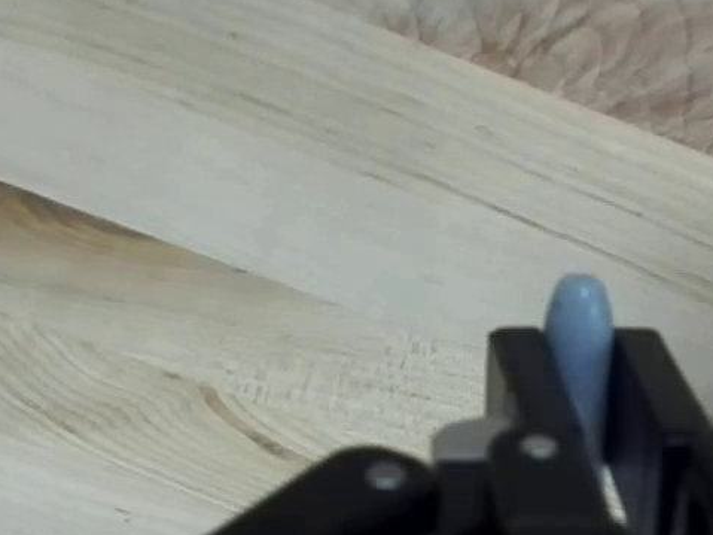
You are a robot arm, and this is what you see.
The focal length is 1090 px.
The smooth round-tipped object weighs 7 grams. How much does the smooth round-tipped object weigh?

7 grams

From the camera's point of view, how much farther is point x=154, y=234 than point x=453, y=534? Report lengths in inches.

Something like 8.8 in.

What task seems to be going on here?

Holding an object over a wooden surface

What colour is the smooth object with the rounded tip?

Light blue

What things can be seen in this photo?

A pale wooden surface, a black gripper, a blue round-tipped object and a pinkish-brown textured surface in the corner.

Which is the more faraway one, point x=85, y=9 or the point @ x=579, y=336?

Point x=85, y=9 is the more distant one.

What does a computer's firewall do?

It filters network traffic to block connections that aren't allowed.

I want to know how far point x=154, y=234 is from the point @ x=579, y=336. Report lengths in inches.

roughly 8.1 in

